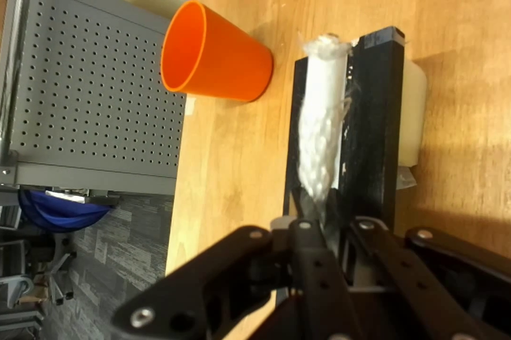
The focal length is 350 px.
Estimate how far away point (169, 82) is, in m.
0.312
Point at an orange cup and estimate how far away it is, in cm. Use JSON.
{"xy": [216, 63], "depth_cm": 28.2}
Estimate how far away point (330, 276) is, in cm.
9.2
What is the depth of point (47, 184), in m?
0.819
